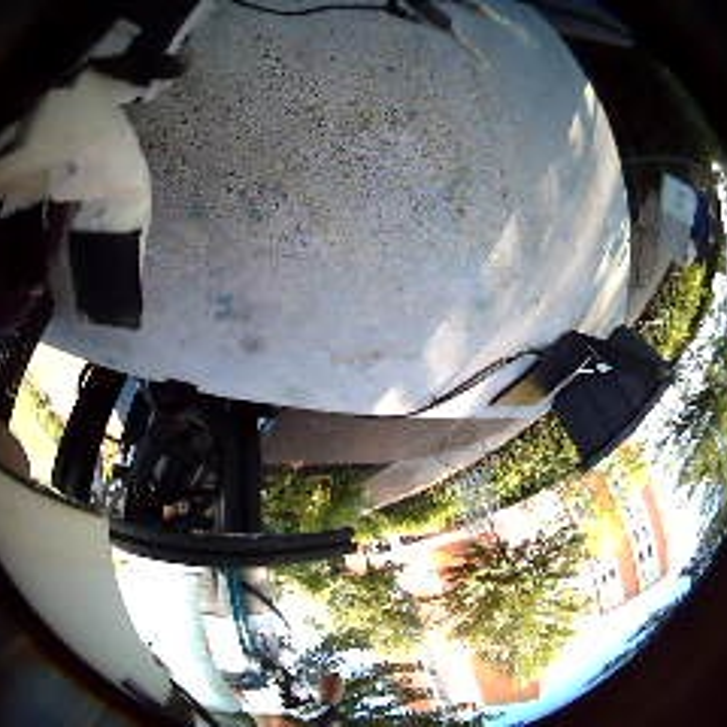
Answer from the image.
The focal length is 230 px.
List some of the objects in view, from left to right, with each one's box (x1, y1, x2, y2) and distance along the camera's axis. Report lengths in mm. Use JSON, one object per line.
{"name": "green tree", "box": [264, 466, 370, 533], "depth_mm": 1666}
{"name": "green tree", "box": [364, 485, 463, 536], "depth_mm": 3940}
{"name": "green tree", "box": [479, 412, 579, 506], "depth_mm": 2935}

